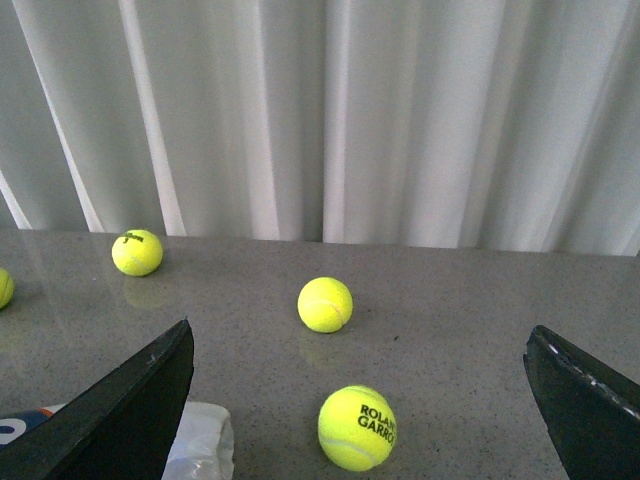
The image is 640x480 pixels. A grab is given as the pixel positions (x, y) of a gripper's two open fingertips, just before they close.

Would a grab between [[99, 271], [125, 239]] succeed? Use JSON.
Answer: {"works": false, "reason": "slips"}

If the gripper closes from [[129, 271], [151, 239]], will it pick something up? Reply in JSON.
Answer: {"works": true}

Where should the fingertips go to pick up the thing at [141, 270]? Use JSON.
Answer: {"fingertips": [[108, 259], [166, 247]]}

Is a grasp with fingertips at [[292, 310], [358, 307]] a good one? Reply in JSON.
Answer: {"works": true}

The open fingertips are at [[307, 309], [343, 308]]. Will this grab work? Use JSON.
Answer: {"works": false, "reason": "too_narrow"}

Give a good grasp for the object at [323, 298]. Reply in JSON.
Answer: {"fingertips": [[297, 294], [354, 323]]}

